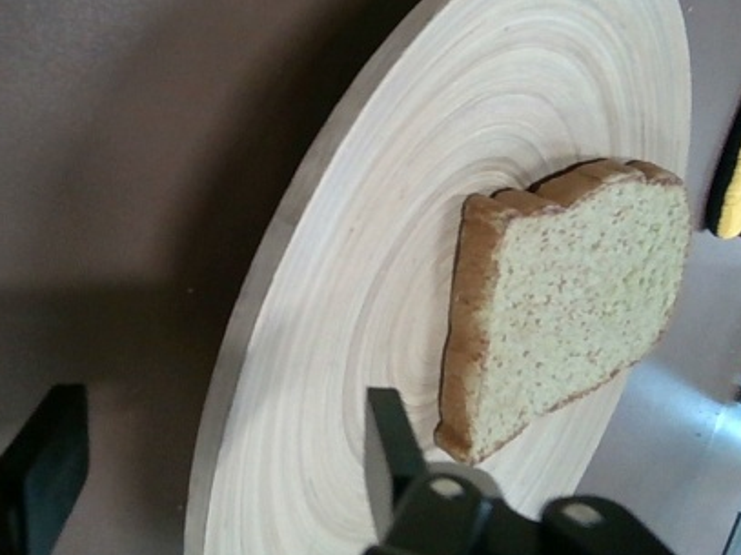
[request] Direction in the image for moving the plate @ (481, 153) to the bread @ (574, 297)? Pick up or down.
[a] down
[b] up
[reply] a
[request] Holding the gripper in place, does the plate @ (481, 153) have to shift left to align with it horizontally?
[a] Yes
[b] No
[reply] a
[request] Will the fingertips stop short of the plate @ (481, 153) if the gripper is pushed forward 170 mm?
[a] Yes
[b] No
[reply] b
[request] To withdraw sideways from the bread @ (574, 297), should the gripper move to the left or to the right?
[a] left
[b] right
[reply] a
